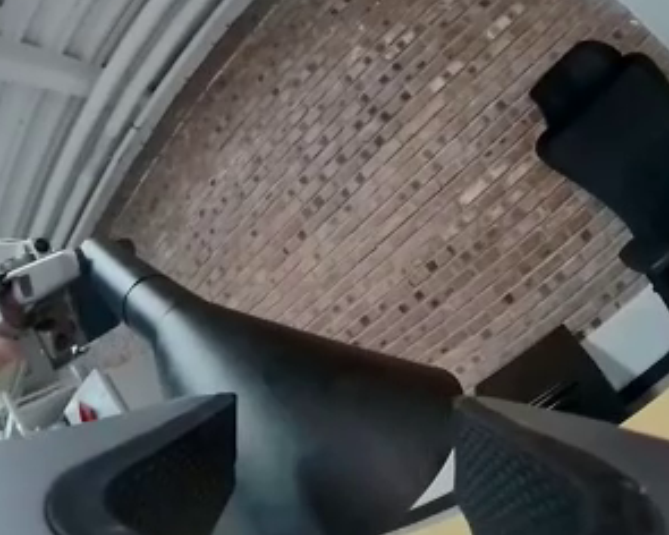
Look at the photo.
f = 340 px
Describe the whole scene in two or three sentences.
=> The view is tilted, with a brown brick wall filling much of the background and a pale ridged ceiling at the upper left. A large, smooth dark object that widens from a narrow end sits in front, between two gripper fingers at the bottom. A black chair-like shape is on the right, and some mechanical-looking equipment is at the left edge.
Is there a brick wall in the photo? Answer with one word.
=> Yes
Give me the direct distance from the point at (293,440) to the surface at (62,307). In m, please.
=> About 0.31 meters.
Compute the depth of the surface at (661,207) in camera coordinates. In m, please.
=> About 0.79 meters.
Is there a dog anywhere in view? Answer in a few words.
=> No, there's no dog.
